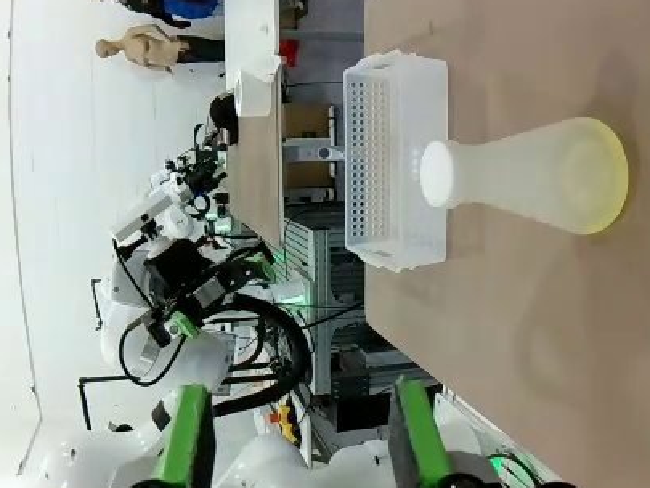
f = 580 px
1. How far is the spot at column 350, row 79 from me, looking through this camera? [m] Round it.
0.88
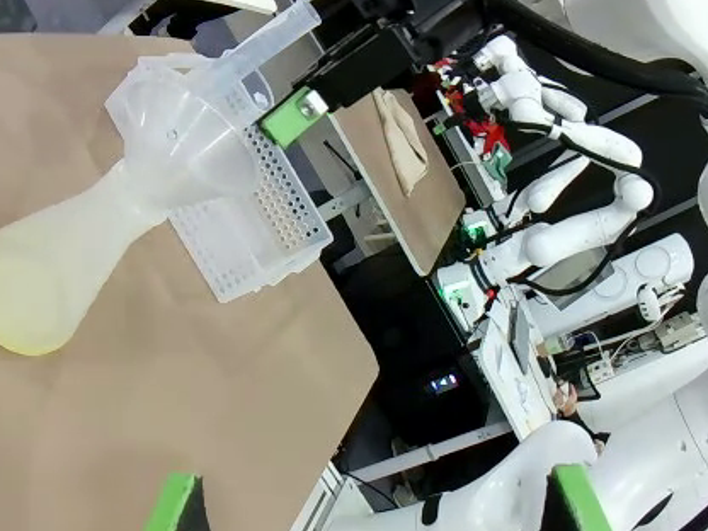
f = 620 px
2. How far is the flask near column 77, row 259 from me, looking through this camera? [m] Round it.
0.37
